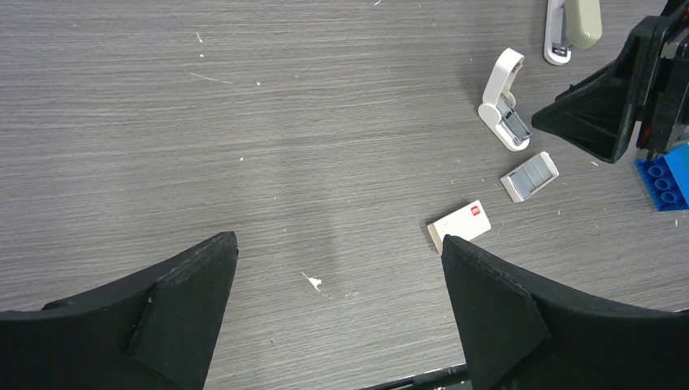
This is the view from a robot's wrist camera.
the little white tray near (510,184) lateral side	Right.
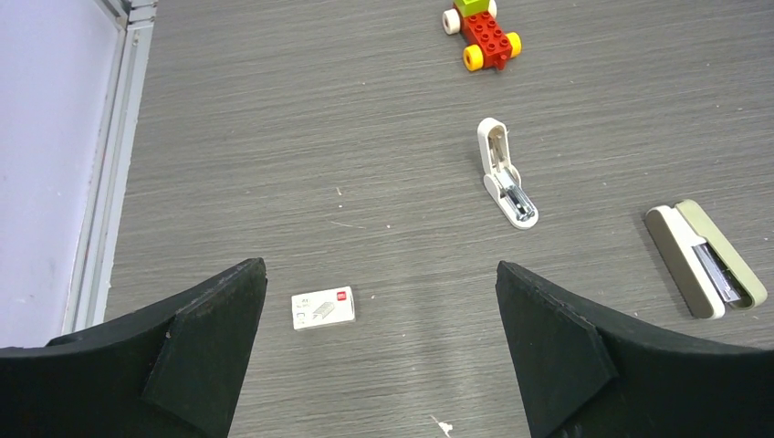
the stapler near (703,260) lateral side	Right.
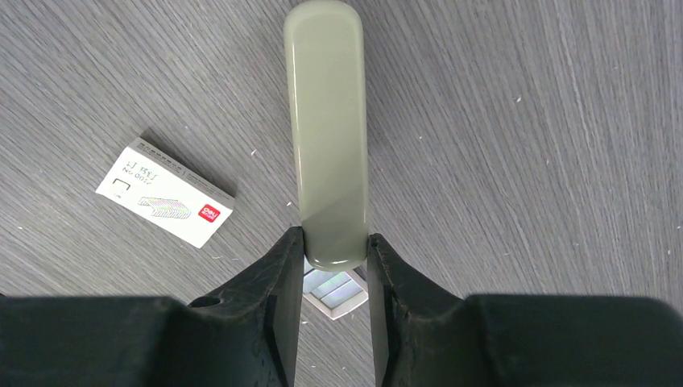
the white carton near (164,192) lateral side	Left.
